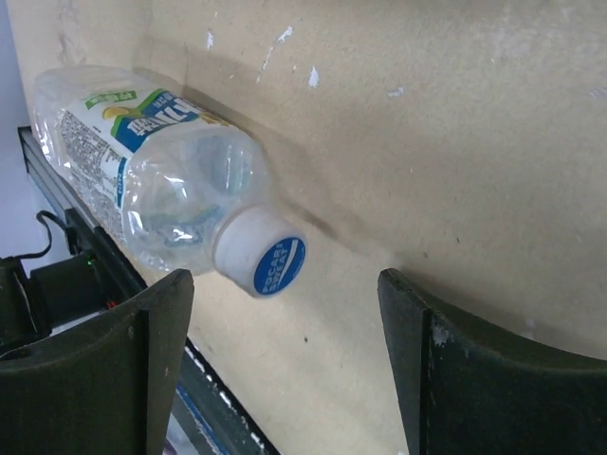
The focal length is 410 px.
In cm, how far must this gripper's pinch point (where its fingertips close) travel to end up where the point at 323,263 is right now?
3.5

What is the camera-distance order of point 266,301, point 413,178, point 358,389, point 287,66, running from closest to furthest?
point 413,178 < point 287,66 < point 358,389 < point 266,301

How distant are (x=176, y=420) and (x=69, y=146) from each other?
11.89 inches

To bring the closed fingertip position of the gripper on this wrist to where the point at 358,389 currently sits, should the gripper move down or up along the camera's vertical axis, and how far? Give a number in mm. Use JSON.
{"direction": "down", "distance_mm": 56}

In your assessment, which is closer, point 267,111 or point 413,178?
point 413,178

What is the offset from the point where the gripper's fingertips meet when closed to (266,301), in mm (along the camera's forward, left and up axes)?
(74, 13, -23)

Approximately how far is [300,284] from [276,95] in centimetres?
8.7

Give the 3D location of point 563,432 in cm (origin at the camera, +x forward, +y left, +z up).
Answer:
(5.5, -3.5, -2.7)

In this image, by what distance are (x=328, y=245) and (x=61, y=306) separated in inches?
12.76

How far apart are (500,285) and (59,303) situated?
391mm

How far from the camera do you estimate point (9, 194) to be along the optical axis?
0.595 meters

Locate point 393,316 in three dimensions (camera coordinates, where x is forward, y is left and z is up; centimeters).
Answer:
(12.7, -2.8, -2.7)

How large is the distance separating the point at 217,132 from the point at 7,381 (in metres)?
0.137

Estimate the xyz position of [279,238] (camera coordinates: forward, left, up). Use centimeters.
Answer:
(14.4, 0.9, -0.4)

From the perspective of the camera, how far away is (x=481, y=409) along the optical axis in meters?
0.070

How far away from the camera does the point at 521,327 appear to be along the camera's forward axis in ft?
0.407

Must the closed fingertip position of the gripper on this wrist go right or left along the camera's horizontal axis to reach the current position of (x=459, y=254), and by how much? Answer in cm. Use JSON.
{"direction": "right", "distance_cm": 5.6}

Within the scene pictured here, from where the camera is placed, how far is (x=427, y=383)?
0.097m

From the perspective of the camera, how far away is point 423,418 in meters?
0.099

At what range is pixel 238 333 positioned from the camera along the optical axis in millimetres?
259

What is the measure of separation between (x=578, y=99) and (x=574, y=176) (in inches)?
0.73

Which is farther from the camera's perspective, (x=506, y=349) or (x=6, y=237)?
(x=6, y=237)

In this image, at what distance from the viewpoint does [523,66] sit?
0.105 m

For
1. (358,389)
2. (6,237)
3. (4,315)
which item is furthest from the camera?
(6,237)

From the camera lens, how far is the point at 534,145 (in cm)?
10.8

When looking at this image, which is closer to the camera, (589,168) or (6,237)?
(589,168)

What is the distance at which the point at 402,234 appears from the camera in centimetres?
14.6
